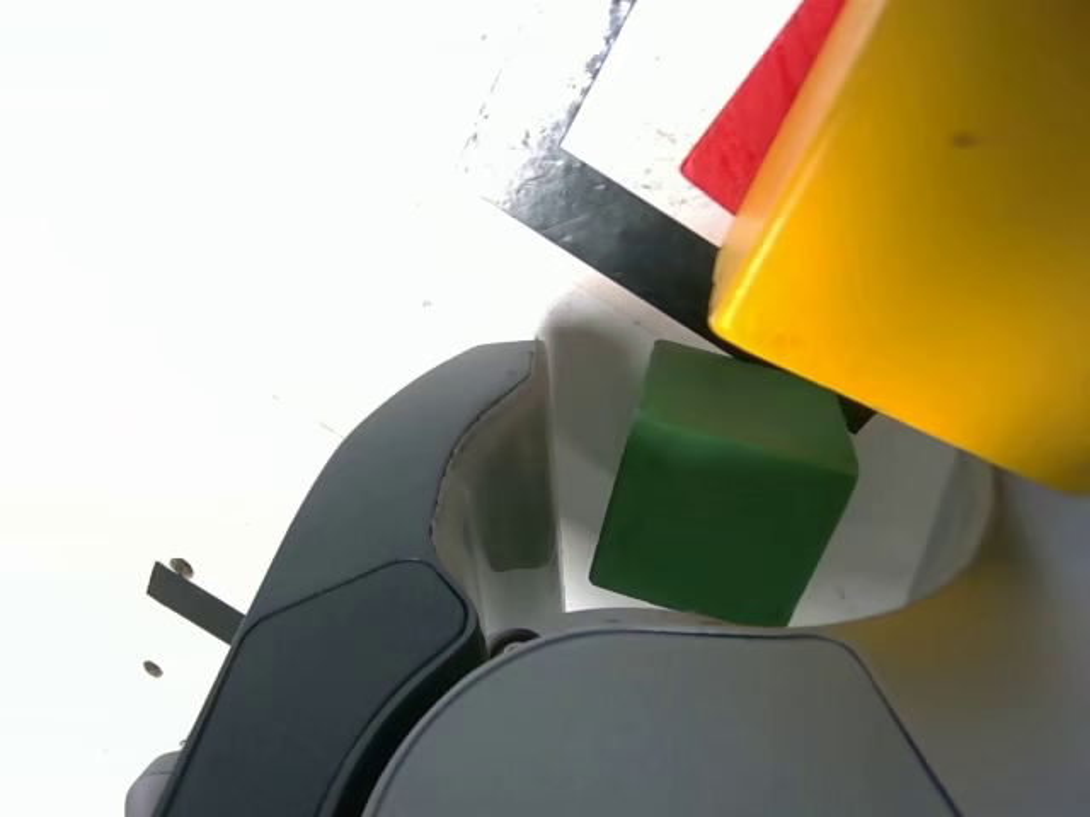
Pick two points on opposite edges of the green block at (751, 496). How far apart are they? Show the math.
Actual size ≈ 3.7 cm
Endpoints: (621, 459), (836, 521)
Apparent size = √((836 − 621)² + (521 − 459)²) = 224 px
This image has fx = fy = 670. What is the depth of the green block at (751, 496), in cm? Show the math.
Depth = focal length × actual size ÷ apparent size = 670 × 3.7 ÷ 224 = 11.1 cm
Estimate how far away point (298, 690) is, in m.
0.063
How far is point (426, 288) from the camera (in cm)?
16.0
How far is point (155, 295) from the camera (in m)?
0.182
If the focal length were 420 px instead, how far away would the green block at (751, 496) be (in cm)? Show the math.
Depth = focal length × actual size ÷ apparent size = 420 × 3.7 ÷ 224 = 6.9 cm
